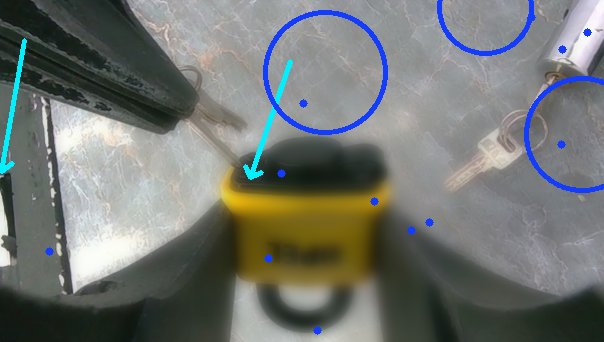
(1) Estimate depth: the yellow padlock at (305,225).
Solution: It's 12.7 centimetres away.
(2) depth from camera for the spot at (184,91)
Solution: Around 11.4 centimetres.
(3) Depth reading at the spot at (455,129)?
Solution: It's about 22.0 centimetres away.
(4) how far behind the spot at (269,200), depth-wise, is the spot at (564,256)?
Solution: Around 6.9 centimetres, I think.
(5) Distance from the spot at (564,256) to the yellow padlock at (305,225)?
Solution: About 13.7 centimetres.
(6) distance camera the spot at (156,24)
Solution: Close to 30.5 centimetres.
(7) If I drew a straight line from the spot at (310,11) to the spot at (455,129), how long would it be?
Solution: Around 11.4 centimetres.
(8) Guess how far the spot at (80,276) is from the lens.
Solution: I'd say 29.0 centimetres.
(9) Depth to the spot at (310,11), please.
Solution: It's 26.3 centimetres away.
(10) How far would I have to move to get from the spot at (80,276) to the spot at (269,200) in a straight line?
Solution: Straight line: 22.3 centimetres.
